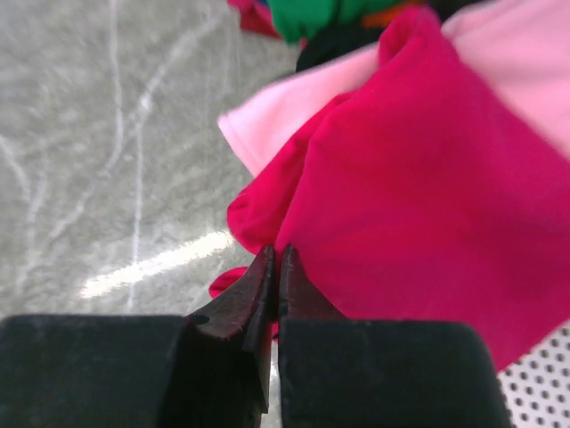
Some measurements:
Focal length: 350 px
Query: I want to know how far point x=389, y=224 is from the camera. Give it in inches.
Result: Around 7 inches.
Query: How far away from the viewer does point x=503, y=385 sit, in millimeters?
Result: Around 276 millimeters.
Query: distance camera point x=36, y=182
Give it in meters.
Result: Around 0.33 meters.
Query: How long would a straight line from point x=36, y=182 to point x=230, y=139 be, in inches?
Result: Around 10 inches.
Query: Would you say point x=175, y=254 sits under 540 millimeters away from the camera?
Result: Yep.
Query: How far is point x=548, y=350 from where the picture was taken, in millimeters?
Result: Around 277 millimeters.
